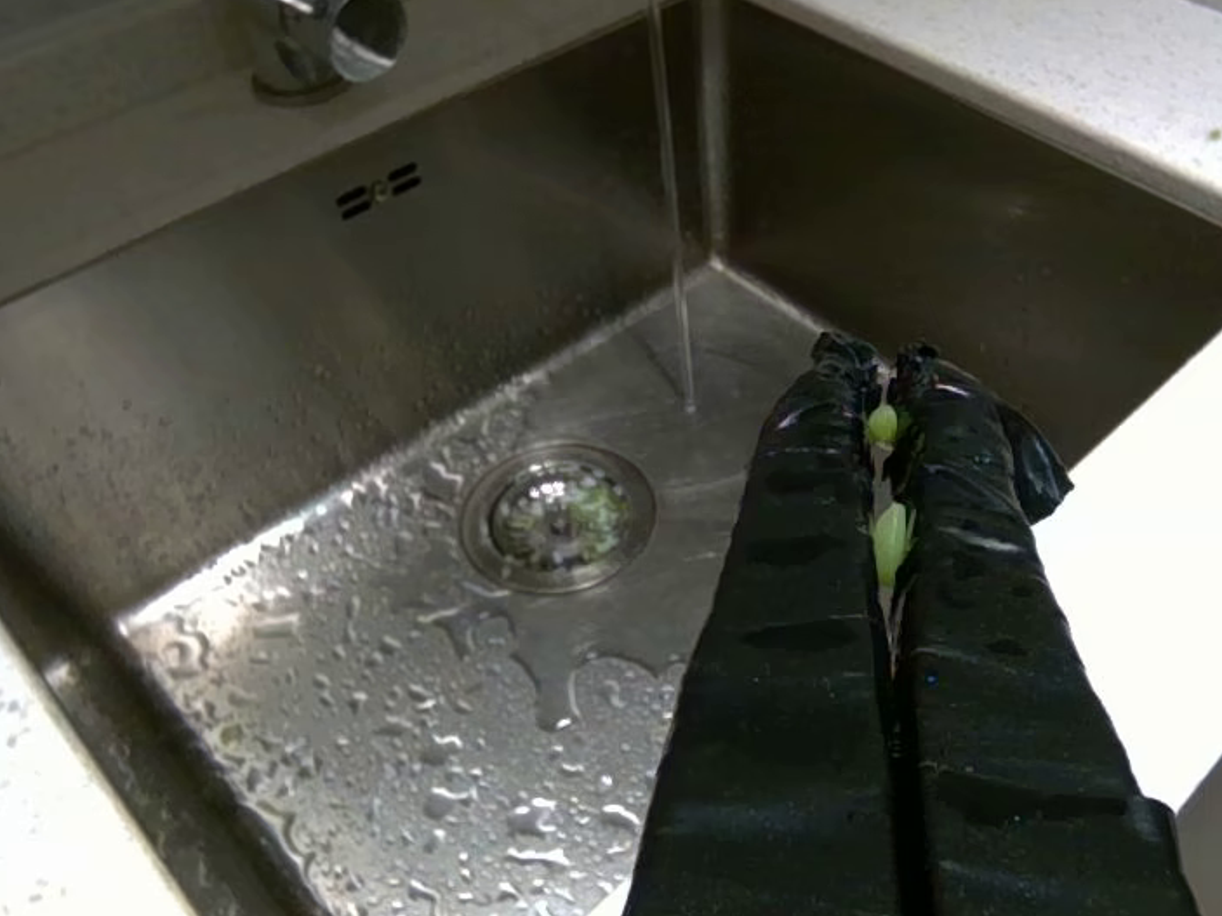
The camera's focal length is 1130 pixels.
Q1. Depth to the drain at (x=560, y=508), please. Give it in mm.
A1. Its depth is about 671mm.

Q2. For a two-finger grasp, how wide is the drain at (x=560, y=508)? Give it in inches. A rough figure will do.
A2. About 4in across.

